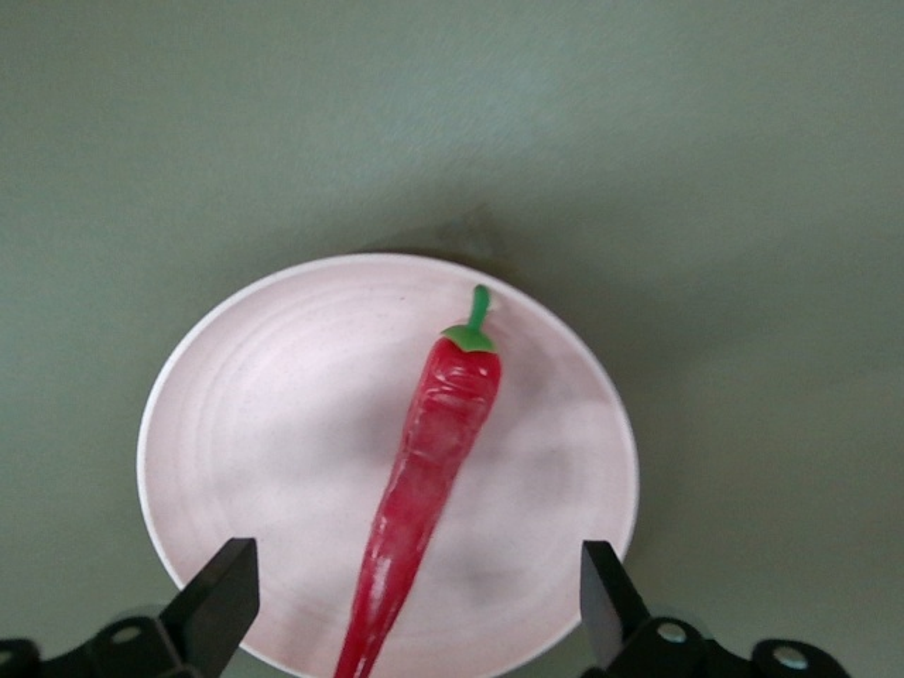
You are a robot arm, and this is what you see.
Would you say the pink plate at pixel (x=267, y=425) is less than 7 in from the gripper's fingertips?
yes
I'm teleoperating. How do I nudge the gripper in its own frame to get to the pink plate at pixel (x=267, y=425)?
left: 2.7 in; up: 0.9 in; forward: 2.5 in
